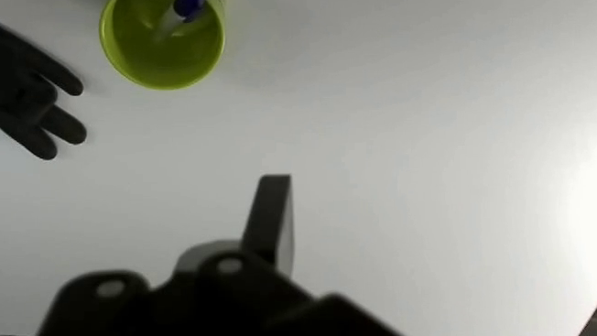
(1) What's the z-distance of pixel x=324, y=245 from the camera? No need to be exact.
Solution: It's 721 millimeters away.
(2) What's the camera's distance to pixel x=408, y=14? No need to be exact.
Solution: I'd say 578 millimeters.
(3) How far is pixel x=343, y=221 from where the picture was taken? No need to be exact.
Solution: Its depth is about 705 millimeters.
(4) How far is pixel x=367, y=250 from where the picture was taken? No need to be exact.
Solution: Its depth is about 730 millimeters.
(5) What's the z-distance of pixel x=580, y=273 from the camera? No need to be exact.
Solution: That's 777 millimeters.
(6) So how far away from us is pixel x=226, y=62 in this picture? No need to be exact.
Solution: About 592 millimeters.
